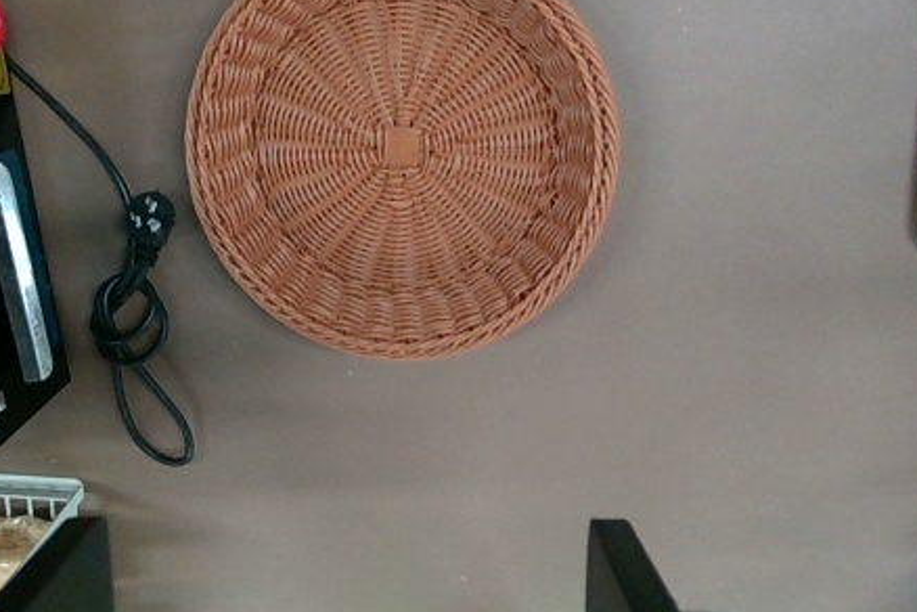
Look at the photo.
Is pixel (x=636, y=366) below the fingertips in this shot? No.
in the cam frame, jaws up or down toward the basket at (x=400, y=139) In the wrist camera frame, the gripper points at the basket at (x=400, y=139) by going up.
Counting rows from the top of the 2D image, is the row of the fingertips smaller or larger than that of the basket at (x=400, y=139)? The row number is larger for the fingertips.
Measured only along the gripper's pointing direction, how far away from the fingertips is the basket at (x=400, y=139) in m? The along-axis distance from the fingertips to the basket at (x=400, y=139) works out to 0.435 m.
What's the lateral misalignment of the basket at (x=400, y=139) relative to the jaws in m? The horizontal offset in the image from the tool tip to the basket at (x=400, y=139) is 0.004 m right.
